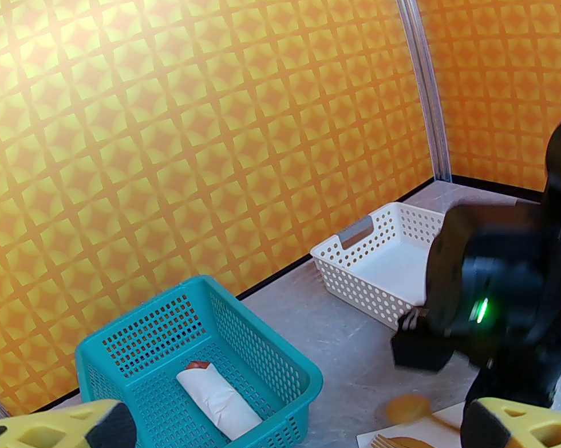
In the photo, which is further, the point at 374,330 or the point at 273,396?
the point at 374,330

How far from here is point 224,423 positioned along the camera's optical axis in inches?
16.64

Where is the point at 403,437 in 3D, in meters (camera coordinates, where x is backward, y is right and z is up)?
(-0.361, 0.136, -0.237)

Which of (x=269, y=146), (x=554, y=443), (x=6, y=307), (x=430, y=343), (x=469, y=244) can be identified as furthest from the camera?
(x=269, y=146)

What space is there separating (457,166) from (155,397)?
0.884m

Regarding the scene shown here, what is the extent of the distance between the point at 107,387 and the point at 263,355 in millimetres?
264

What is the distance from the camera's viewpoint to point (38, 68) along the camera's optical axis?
473mm

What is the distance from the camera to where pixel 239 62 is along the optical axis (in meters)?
0.652

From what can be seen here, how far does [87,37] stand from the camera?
19.82 inches

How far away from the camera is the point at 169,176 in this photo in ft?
2.083

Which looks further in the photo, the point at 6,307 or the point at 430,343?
the point at 6,307

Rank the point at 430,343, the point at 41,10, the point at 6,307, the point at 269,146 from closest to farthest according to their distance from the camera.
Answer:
the point at 430,343 → the point at 41,10 → the point at 6,307 → the point at 269,146

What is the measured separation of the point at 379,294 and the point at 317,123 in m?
0.400

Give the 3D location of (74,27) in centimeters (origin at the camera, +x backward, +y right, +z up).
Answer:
(-48.5, -33.5, 31.9)

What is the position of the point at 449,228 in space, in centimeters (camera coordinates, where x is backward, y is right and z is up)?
(-19.0, 8.9, -0.2)

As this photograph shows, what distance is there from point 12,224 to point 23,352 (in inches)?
9.28

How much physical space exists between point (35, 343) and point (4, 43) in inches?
20.42

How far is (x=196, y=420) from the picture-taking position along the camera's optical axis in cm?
46.8

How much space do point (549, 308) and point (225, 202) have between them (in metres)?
0.596

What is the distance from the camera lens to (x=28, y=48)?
1.487 feet

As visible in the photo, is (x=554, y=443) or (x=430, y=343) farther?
(x=430, y=343)

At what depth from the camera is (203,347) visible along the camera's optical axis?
1.999 ft

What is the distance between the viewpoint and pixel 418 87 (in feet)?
2.894
